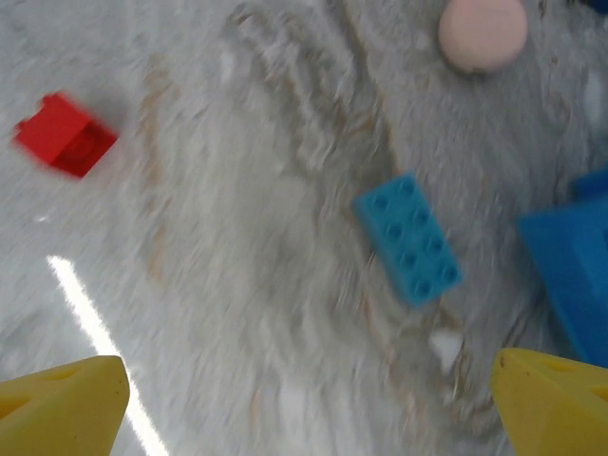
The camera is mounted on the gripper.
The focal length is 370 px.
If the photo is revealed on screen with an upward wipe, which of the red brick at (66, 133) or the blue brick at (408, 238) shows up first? the blue brick
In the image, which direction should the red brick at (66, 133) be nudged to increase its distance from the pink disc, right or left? left
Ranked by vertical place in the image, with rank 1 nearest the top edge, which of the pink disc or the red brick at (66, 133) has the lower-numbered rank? the pink disc
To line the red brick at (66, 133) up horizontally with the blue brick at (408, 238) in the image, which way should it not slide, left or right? left
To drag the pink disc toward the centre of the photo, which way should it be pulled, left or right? left
